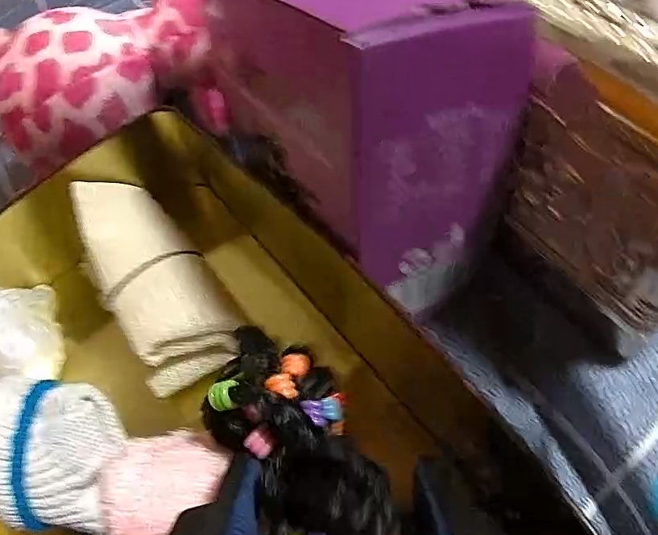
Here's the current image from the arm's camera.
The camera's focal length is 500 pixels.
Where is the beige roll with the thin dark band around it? The beige roll is inside the open box with the yellowish-gold interior.
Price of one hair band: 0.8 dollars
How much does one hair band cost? 0.8 dollars
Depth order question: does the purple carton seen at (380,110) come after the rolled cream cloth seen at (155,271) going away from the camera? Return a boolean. false
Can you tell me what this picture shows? It shows a slightly blurry close view into an open box of soft items, with other boxes and a plush toy around it on a blue-grey surface.
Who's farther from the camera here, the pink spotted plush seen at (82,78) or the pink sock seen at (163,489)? pink spotted plush
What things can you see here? I can see an open box holding fabric rolls and a black bundle with colourful bands, plus a purple box, a pink spotted plush and a shiny brown box-like item.
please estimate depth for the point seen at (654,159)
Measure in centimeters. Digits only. 10.5
